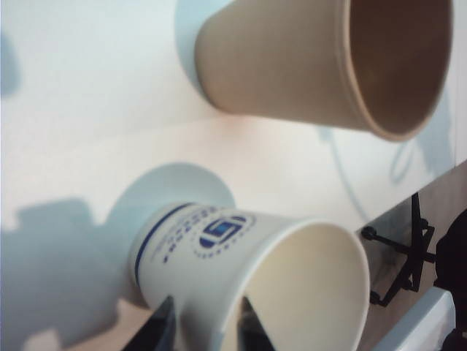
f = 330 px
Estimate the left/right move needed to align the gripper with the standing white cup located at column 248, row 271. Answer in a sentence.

Measured sideways from the fingers, the position of the standing white cup located at column 248, row 271 is 0.012 m right.

